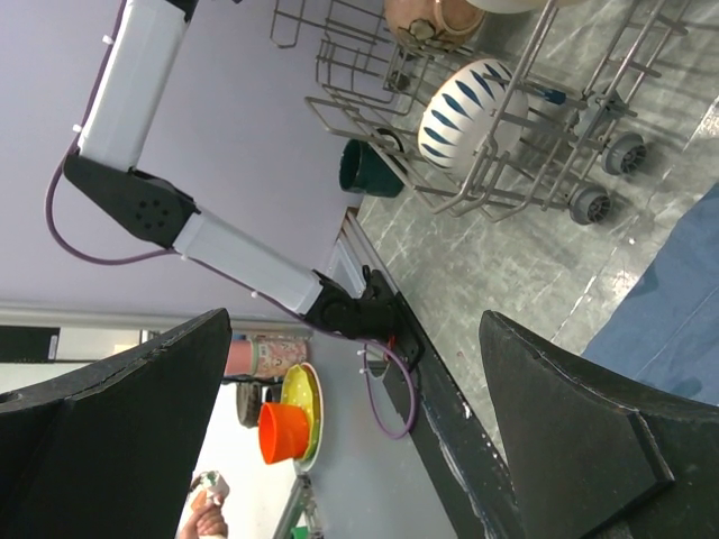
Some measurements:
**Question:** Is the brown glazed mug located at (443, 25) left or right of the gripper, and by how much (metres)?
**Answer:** right: 0.084m

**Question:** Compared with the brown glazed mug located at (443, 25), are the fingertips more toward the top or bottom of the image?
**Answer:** bottom

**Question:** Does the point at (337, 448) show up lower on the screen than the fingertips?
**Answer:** yes

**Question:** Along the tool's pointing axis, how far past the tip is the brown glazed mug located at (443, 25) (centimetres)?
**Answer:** 42.9cm

